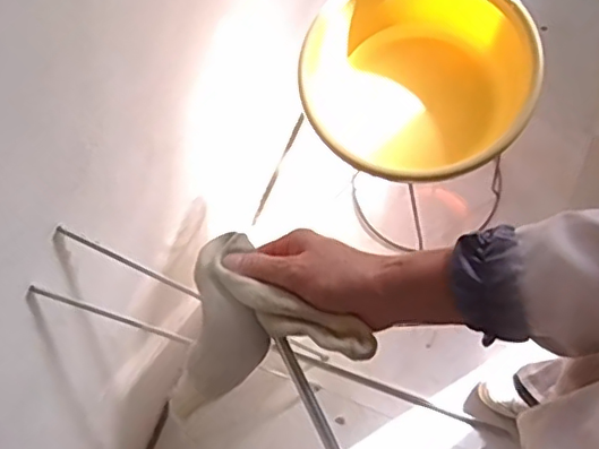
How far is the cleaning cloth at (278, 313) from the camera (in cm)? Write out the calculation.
Endpoints: (189, 350), (377, 350)
Actual size ~ 14.3 cm
Apparent size = 377 - 189 = 188 px
Focal length ~ 650 px
Depth = focal length * actual size / apparent size = 650 * 14.3 / 188 = 49.4 cm
